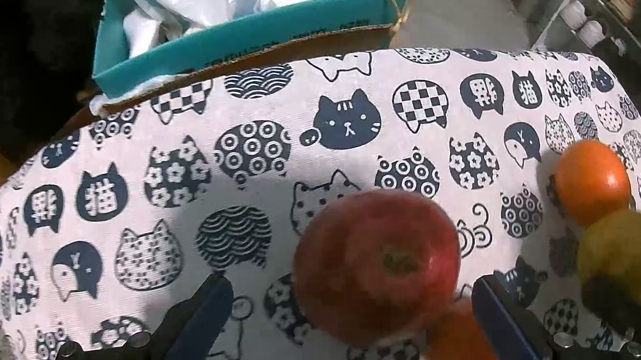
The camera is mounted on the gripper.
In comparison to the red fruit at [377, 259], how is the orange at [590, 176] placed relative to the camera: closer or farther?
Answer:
Farther
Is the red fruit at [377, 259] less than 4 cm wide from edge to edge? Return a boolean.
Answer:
False
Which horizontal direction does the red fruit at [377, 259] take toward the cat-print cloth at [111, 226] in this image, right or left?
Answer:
Left
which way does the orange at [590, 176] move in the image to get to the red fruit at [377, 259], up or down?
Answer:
Down
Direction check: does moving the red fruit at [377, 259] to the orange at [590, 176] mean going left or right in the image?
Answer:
Right
